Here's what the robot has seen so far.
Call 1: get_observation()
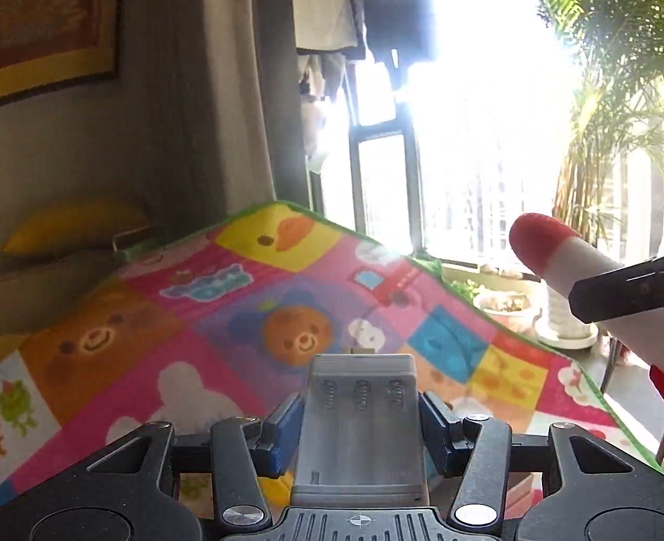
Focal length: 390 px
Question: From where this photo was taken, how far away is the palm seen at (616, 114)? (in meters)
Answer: 1.245

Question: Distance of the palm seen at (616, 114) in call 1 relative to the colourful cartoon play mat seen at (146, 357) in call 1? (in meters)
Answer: 1.798

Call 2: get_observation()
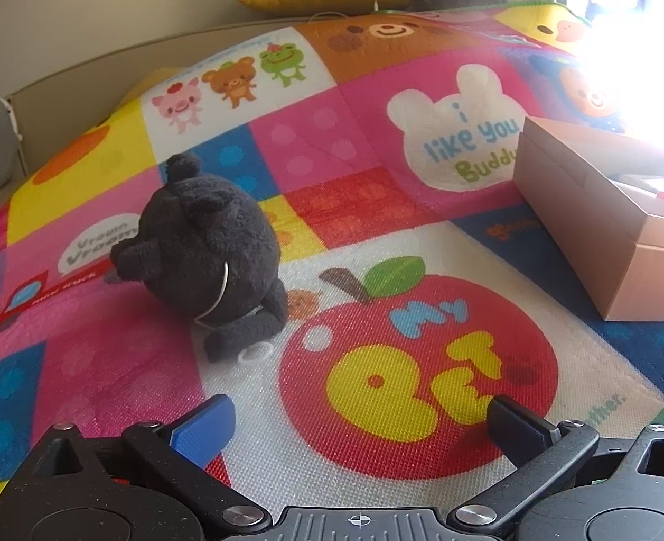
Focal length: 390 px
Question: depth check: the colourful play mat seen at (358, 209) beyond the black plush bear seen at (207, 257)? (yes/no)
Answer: yes

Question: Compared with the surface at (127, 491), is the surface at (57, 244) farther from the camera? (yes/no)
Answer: yes

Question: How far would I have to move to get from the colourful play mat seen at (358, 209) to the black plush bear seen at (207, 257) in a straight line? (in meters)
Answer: 0.166

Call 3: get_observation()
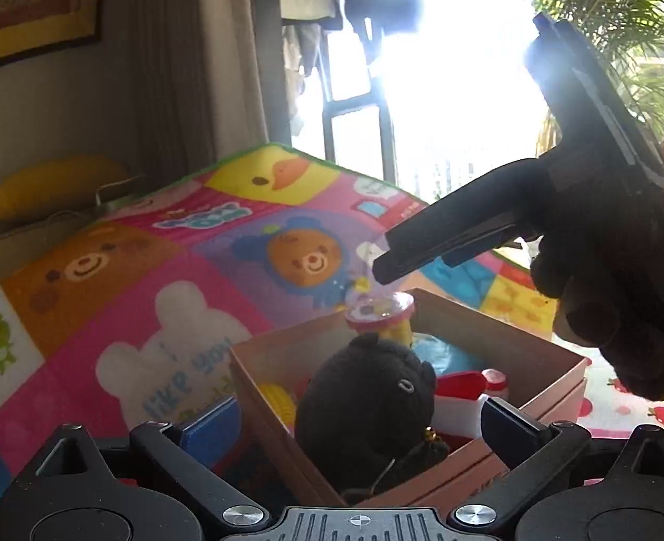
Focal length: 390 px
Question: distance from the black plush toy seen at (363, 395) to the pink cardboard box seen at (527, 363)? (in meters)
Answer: 0.168

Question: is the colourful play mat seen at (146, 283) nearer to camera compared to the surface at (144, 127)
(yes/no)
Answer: yes

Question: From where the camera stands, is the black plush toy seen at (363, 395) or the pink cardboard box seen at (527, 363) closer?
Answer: black plush toy

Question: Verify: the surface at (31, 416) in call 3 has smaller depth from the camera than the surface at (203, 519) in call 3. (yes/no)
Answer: no

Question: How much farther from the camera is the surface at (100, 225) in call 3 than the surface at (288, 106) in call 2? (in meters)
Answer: 0.110

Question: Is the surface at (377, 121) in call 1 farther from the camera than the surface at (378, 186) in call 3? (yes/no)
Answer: yes

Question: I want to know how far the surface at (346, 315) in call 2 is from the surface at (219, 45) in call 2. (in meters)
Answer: 0.958

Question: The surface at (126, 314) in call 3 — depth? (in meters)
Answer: 0.338

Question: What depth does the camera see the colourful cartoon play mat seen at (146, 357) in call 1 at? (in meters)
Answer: 0.397

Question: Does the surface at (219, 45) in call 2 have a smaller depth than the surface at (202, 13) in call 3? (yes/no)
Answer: no

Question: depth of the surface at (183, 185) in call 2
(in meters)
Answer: 0.177

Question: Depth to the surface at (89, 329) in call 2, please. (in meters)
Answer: 0.203

